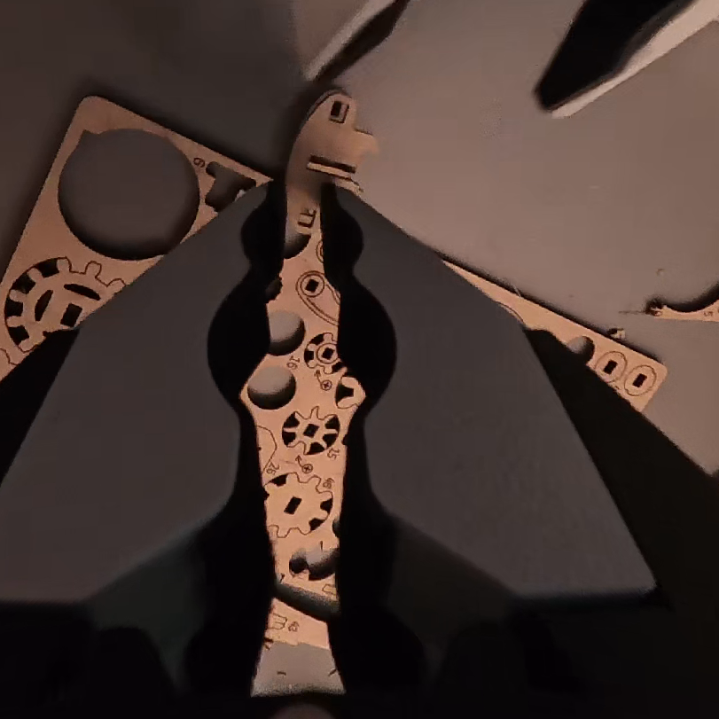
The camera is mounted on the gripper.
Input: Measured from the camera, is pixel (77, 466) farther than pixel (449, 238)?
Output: nope
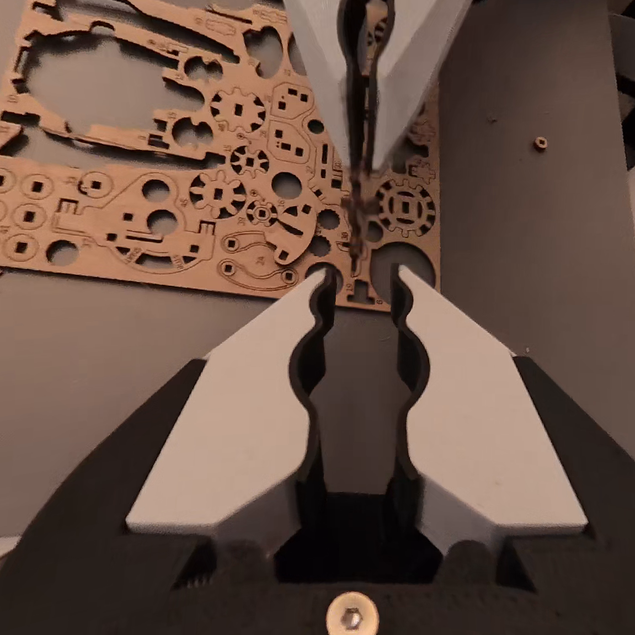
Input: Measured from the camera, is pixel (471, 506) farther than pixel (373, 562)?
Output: nope
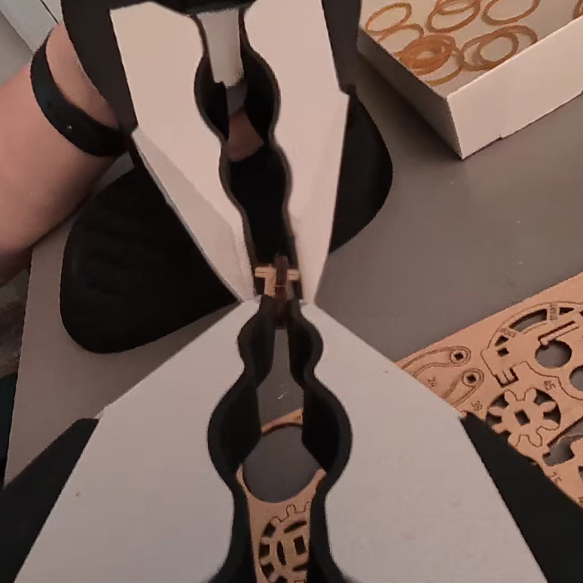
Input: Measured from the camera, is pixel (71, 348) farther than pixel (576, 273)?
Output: yep
